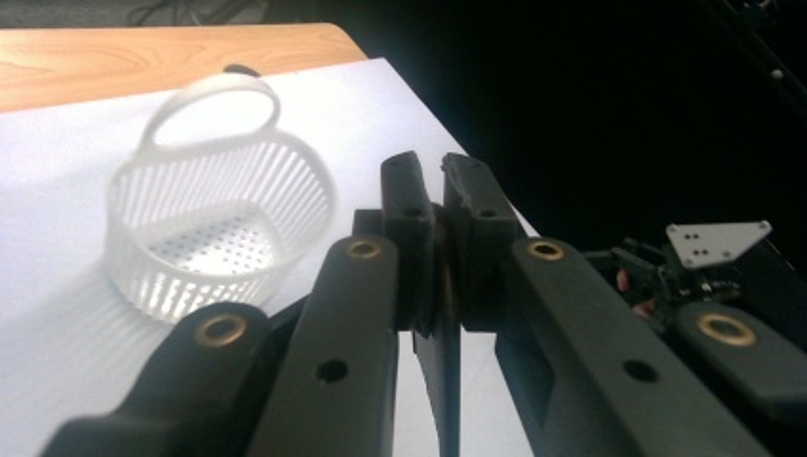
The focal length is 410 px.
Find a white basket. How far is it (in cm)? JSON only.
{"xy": [223, 204], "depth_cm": 33.2}
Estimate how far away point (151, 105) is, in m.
0.357
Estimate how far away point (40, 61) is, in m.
0.342
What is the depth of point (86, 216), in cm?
28.1
